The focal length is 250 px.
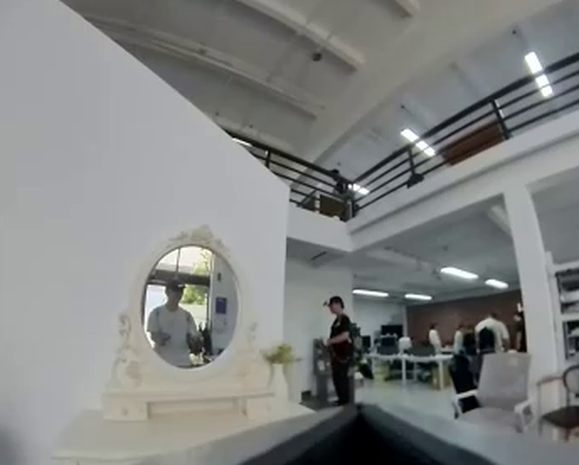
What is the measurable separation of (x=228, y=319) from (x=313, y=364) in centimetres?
333.8

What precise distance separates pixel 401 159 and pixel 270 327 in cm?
340.3

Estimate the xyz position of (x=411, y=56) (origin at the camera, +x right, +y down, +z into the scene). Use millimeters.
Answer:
(1721, -2845, 3394)

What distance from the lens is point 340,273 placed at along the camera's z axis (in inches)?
194.34

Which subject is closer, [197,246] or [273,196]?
[197,246]

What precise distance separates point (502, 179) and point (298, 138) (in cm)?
493.6

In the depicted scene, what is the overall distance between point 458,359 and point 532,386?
92.4 centimetres

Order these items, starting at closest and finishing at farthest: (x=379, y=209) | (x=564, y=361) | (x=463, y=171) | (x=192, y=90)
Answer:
(x=564, y=361), (x=463, y=171), (x=379, y=209), (x=192, y=90)

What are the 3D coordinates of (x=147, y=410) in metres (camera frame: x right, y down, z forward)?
(-0.600, 0.659, 0.831)

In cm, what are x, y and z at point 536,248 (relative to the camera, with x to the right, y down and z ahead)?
(200.5, 4.6, 149.5)

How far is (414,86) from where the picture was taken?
11.353 ft

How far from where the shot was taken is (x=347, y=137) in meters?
4.673

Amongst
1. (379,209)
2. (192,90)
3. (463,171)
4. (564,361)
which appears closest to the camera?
(564,361)

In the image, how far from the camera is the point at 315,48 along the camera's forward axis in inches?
165.65

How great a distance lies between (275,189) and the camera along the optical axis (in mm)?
1639

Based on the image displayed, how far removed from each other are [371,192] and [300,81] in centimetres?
295.2

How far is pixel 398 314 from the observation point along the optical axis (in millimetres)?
5226

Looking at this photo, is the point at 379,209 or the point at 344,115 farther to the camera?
the point at 344,115

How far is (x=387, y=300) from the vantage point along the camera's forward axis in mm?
5286

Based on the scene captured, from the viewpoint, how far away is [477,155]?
2128 mm

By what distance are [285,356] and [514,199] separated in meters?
2.318

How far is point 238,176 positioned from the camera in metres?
1.527

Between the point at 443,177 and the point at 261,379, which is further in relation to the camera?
the point at 443,177
